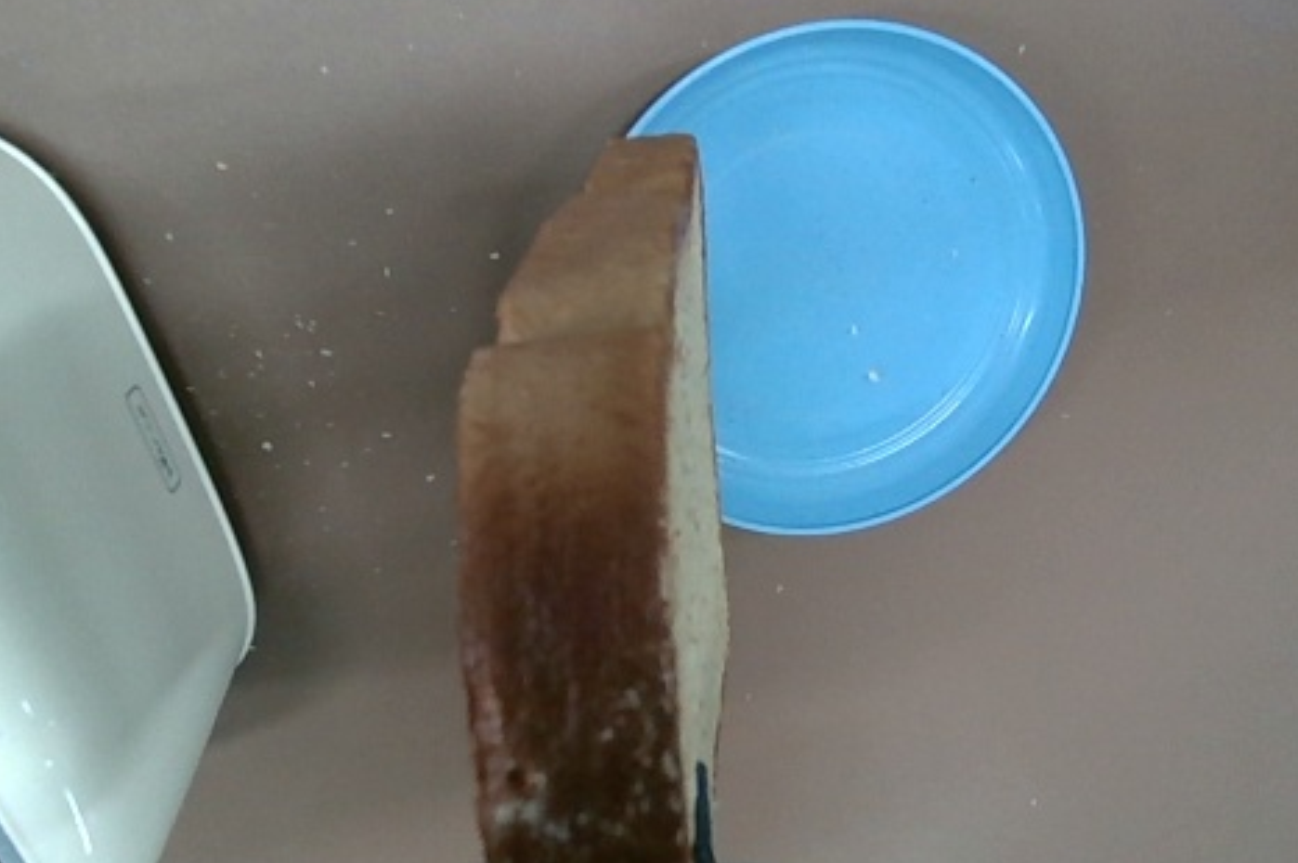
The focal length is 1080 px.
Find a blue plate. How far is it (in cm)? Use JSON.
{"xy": [898, 240], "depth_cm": 42.0}
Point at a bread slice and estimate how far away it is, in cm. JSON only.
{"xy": [594, 597], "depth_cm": 9.8}
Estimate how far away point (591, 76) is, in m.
0.381
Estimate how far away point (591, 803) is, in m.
0.098
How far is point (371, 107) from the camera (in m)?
0.371
